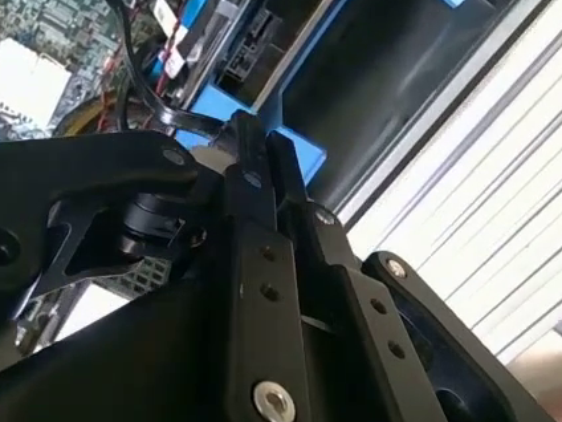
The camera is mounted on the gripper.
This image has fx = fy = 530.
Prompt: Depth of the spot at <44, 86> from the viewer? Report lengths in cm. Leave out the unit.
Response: 31

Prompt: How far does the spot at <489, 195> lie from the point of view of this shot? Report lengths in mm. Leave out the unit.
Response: 386

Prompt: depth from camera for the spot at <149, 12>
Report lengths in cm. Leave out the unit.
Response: 29

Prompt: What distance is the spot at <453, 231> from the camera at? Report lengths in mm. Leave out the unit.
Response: 403

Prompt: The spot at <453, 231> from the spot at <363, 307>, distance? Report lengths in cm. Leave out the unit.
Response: 33

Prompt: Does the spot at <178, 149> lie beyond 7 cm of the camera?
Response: yes

